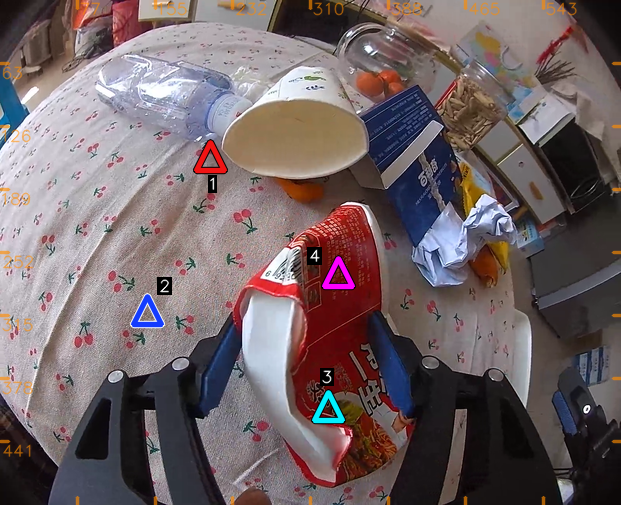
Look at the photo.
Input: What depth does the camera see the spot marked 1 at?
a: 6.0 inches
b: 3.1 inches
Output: a
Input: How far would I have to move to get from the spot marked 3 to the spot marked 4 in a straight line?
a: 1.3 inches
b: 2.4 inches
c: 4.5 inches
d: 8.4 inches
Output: b
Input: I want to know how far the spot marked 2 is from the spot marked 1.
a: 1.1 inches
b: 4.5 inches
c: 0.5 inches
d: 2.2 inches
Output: b
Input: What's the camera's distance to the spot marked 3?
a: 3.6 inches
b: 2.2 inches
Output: a
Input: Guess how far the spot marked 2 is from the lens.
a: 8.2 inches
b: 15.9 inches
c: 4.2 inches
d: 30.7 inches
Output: c
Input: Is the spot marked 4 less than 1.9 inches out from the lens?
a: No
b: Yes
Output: a
